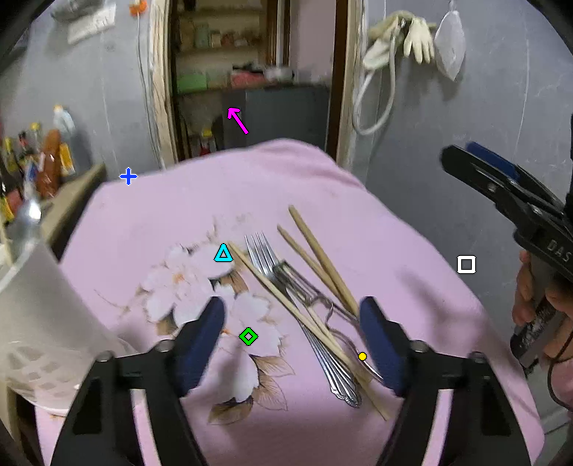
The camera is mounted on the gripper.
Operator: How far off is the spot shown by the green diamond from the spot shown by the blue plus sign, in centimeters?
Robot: approx. 73.3 cm
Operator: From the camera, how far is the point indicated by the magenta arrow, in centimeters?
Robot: approx. 116.1 cm
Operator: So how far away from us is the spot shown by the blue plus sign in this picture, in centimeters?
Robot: approx. 61.2 cm
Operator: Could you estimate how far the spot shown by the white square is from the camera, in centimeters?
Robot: approx. 59.8 cm
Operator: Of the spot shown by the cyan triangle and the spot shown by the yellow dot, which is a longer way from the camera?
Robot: the spot shown by the cyan triangle
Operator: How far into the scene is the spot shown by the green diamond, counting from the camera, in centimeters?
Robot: approx. 15.7 cm
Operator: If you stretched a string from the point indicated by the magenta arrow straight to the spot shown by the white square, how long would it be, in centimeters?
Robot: approx. 137.6 cm
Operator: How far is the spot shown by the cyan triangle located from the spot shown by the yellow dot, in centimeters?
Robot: approx. 16.6 cm
